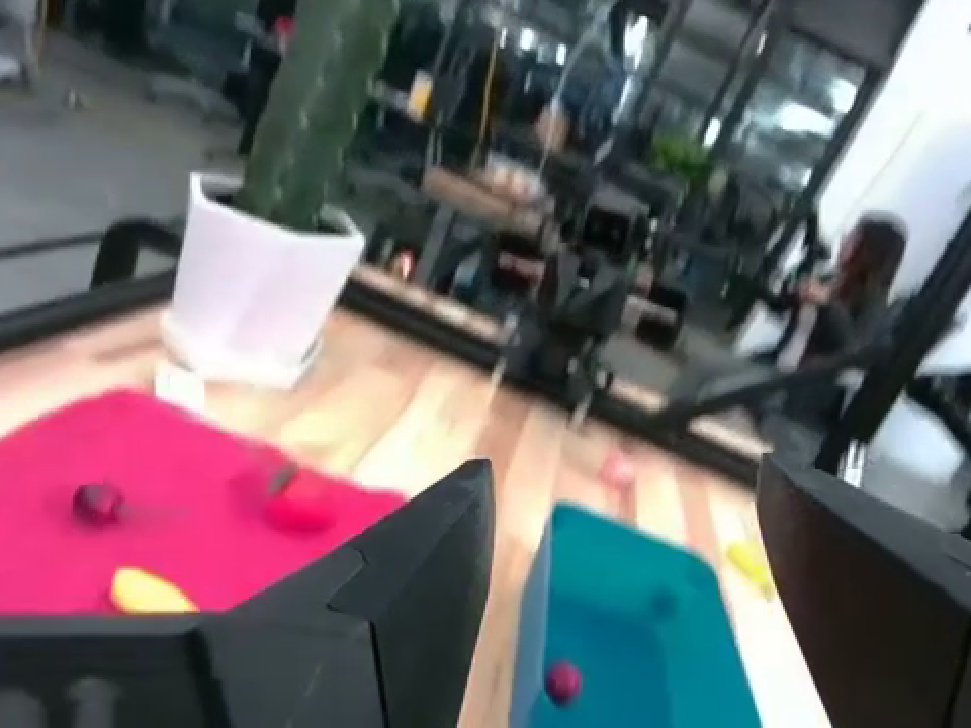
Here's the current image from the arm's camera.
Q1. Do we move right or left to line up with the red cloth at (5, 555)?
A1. Left, as far as I can tell.

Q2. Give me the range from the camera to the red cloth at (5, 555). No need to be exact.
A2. About 318mm.

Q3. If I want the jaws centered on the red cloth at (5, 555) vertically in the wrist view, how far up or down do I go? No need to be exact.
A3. Should be 139mm down.

